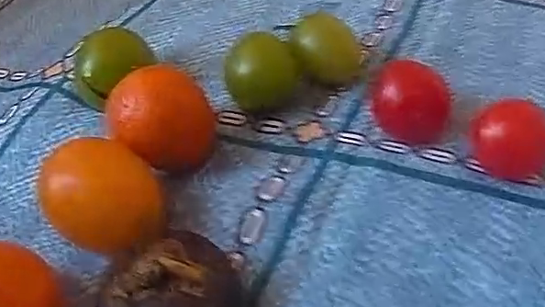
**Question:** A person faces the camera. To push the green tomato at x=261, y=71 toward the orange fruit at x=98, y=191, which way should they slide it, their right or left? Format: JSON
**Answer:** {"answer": "right"}

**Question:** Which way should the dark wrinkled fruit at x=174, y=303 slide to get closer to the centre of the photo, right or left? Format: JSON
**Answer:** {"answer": "right"}

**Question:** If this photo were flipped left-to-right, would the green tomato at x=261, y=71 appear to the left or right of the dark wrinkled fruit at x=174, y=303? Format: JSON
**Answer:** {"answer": "left"}

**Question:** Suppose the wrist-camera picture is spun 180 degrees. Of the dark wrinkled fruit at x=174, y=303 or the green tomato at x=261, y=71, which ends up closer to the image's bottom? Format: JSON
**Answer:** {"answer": "the green tomato"}

